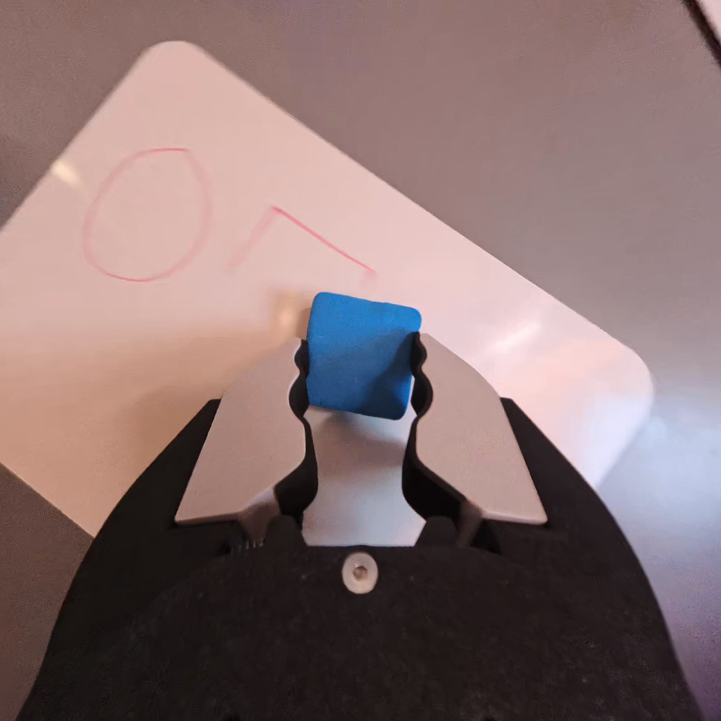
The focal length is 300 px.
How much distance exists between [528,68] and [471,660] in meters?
0.242

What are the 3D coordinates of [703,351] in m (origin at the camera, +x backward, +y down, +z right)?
(-0.151, -0.005, 0.171)

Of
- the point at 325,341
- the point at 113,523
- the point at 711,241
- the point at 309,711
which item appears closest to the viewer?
the point at 309,711

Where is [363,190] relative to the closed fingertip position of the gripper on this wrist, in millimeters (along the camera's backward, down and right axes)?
(-14, -81, 2)

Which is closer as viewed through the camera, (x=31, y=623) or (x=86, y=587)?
(x=86, y=587)

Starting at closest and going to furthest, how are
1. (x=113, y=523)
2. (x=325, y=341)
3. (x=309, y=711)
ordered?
(x=309, y=711), (x=113, y=523), (x=325, y=341)

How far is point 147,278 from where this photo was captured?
0.157 metres

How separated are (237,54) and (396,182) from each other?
112 millimetres

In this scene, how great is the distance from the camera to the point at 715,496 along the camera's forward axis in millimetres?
146

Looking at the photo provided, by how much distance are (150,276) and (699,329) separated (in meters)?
0.280

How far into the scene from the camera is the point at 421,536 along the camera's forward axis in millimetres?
58

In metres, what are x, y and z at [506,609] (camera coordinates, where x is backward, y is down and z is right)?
(-0.045, 0.037, 0.022)

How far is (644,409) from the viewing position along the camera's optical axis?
0.149 meters

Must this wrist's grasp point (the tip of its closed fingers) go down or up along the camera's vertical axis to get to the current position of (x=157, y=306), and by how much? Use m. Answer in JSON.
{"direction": "up", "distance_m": 0.020}

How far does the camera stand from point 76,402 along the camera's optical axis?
15.4cm

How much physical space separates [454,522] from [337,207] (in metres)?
0.151

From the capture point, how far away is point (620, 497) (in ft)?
0.481

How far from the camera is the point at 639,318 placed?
6.00 inches

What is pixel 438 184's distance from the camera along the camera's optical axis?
0.158 m

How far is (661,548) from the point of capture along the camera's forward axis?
145 millimetres

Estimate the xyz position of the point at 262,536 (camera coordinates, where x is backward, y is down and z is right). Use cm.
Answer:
(-6.7, 3.9, -2.2)

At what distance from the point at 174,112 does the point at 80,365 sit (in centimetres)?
14.3

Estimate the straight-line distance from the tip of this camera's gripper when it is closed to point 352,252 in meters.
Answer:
0.049

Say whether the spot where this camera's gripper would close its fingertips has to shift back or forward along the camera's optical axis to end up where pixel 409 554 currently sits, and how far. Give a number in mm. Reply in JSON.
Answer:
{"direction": "back", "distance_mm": 92}

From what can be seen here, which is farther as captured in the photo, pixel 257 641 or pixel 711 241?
pixel 711 241

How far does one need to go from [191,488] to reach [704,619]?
0.233m

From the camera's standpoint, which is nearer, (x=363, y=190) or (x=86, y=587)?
(x=86, y=587)
